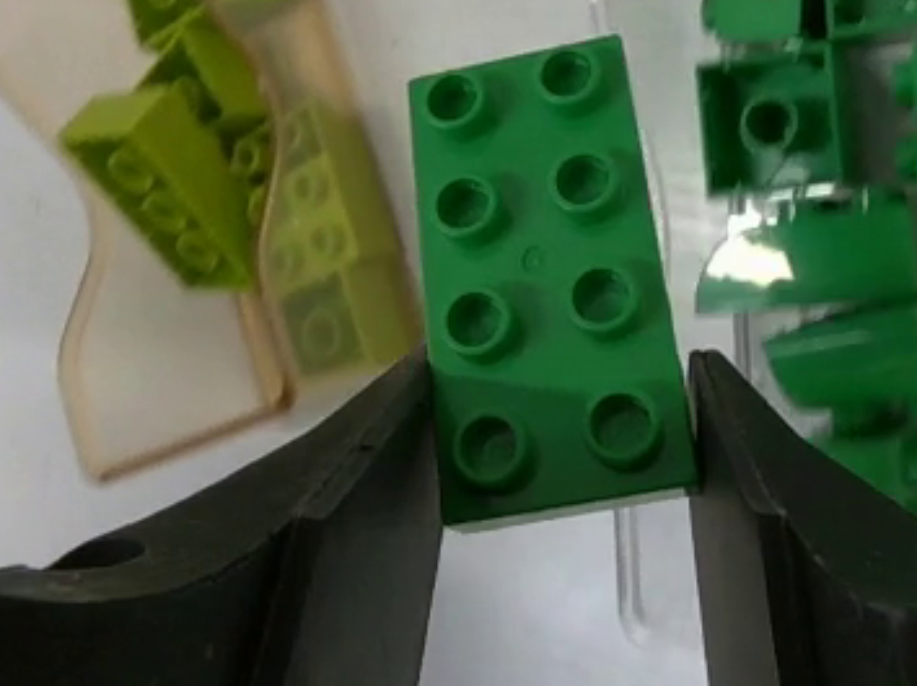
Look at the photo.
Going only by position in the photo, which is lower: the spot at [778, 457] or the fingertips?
The spot at [778, 457] is lower in the photo.
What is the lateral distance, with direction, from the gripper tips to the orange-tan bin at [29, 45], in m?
Approximately 0.167 meters left.
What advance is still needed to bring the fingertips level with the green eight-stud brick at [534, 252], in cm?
Roughly 0.7 centimeters ahead of the tips.
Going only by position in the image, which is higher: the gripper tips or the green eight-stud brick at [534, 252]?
The green eight-stud brick at [534, 252] is higher in the image.
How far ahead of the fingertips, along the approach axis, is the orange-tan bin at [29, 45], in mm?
About 155 millimeters, forward only.
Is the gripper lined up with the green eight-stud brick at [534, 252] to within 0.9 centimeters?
nope
